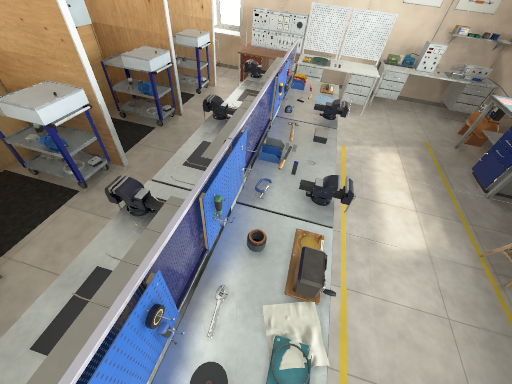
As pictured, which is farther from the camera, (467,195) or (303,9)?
(303,9)

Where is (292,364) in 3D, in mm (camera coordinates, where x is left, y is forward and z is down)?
(-135, 856, 639)

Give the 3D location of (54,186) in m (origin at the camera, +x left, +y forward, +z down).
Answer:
(2.192, 2.516, -0.060)

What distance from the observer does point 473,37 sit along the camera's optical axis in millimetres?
4002

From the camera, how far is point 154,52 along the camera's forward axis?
3021 millimetres

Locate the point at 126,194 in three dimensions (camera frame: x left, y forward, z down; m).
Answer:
(0.669, 1.195, 0.013)

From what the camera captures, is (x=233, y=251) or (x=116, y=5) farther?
(x=116, y=5)

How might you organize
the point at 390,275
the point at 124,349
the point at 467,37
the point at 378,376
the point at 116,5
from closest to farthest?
the point at 124,349, the point at 378,376, the point at 390,275, the point at 116,5, the point at 467,37

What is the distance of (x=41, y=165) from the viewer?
252.5 cm

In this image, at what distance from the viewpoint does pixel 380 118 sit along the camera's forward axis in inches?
172.69

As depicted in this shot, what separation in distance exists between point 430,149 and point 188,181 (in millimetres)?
3990

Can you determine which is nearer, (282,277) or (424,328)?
(282,277)

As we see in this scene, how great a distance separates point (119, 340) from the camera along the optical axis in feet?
1.78

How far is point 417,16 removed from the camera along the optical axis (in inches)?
164.74

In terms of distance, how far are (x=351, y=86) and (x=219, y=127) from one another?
10.362ft

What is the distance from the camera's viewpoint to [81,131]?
2.49 m

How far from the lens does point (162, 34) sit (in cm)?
304.3

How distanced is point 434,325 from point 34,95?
3780 millimetres

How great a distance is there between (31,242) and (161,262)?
83.75 inches

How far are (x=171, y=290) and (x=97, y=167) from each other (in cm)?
227.6

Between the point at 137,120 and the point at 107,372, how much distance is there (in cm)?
376.7

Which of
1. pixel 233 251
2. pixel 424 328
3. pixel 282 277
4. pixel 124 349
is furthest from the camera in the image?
pixel 424 328

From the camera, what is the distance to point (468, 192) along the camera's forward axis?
9.971 feet
